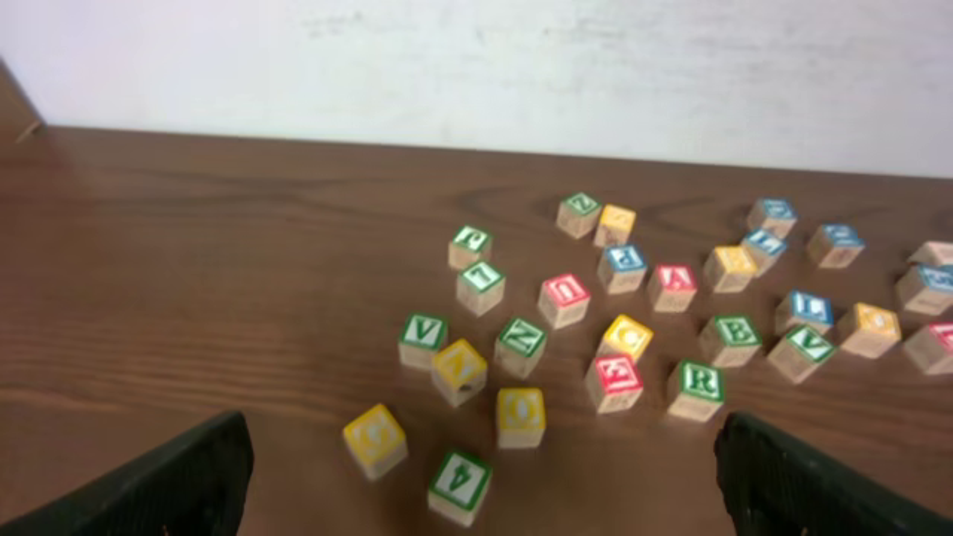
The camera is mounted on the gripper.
Prompt: For the cube at pixel [457, 369] and the red-edged block at pixel [563, 295], whose distance to the camera is larger?
Response: The red-edged block.

Prompt: how wide the red-edged block at pixel [563, 295] is (metres)?
Response: 0.043 metres.

Prompt: check: width of the wooden block at pixel [375, 438] < 0.08 metres?
Response: Yes.

Prompt: Can you estimate how wide the cube at pixel [457, 369] actually is (metres)?
Response: 0.039 metres.

Prompt: What's the distance to the wooden block at pixel [375, 438] from the camera position (metres)?
Response: 0.308 metres.

